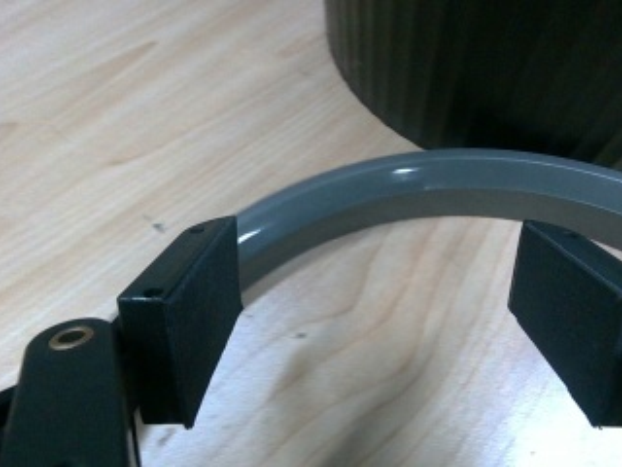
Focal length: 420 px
Camera-to-point (446, 388) range? I need it in inches. No need to be exact. -> 5 inches.
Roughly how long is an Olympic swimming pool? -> 50 metres
Which is the far one, the bin wall at (549, 69) or point (280, 32)? -> Point (280, 32).
how far away is point (218, 318) from the camera in this shot
I need it in inches. No need to be exact. -> 3 inches.
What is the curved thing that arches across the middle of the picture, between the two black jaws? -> A smooth grey ring or rim
Can you estimate how far the bin wall at (549, 69) is from point (446, 388)? I need it in inches. No need to be exact. -> 4 inches.
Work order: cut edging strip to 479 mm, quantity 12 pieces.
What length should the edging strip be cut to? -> 479 mm
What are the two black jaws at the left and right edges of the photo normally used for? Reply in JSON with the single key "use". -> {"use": "gripping and holding objects"}
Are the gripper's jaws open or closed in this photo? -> Open
